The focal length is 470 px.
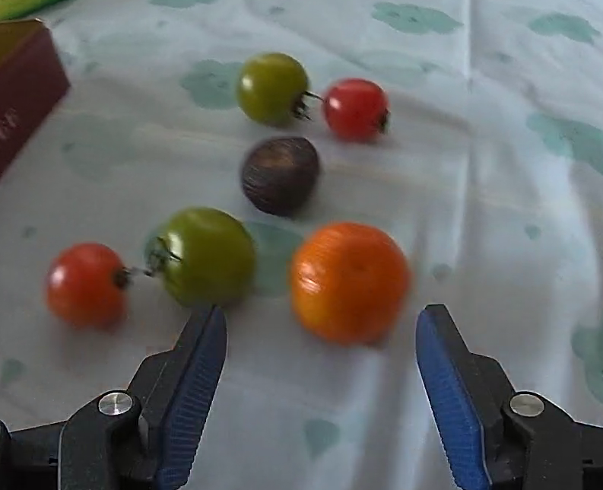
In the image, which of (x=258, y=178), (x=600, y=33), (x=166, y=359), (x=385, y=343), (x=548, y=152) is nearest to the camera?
(x=166, y=359)

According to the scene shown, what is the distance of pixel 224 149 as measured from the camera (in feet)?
0.744

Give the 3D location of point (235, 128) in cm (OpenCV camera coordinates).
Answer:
(-3.5, -6.0, 23.6)

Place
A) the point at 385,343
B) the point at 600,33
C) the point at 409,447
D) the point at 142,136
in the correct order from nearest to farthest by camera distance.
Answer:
the point at 409,447 < the point at 385,343 < the point at 142,136 < the point at 600,33

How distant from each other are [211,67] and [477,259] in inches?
7.61

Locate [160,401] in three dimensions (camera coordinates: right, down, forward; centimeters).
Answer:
(-2.6, 2.9, 7.9)

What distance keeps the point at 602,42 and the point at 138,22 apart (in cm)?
35.9

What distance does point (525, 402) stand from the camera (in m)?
0.075

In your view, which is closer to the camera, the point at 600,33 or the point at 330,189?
the point at 330,189

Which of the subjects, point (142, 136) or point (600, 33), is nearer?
point (142, 136)

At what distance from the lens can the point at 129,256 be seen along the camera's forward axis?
0.633 ft

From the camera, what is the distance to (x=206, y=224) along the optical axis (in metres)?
0.160

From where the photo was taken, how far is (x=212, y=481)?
13.9cm

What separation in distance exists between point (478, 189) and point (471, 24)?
0.521 ft

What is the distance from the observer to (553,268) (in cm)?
17.4

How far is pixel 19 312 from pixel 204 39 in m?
0.212

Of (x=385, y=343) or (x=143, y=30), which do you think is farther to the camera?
(x=143, y=30)

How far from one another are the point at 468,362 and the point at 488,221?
11.7 cm

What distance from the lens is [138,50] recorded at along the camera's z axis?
0.954ft

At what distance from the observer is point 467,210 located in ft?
0.640

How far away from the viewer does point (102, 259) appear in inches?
6.33

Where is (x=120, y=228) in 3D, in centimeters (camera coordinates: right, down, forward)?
(-8.2, -0.6, 20.2)

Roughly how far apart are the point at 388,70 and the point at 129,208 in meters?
0.164
